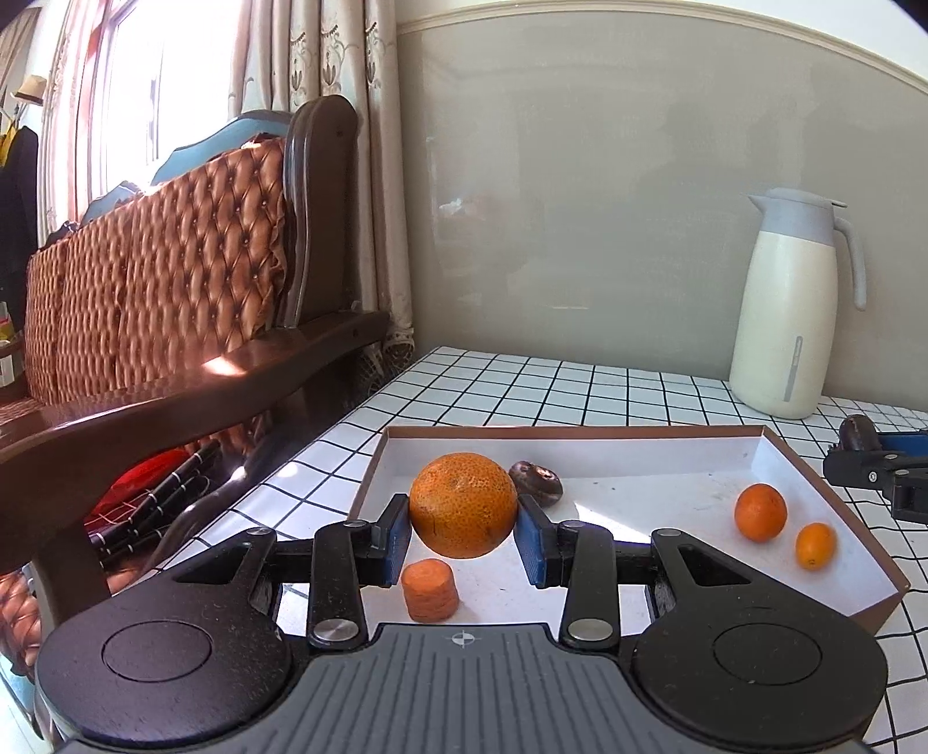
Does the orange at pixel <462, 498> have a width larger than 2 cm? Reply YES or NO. YES
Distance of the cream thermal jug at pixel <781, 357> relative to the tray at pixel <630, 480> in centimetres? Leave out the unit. 26.3
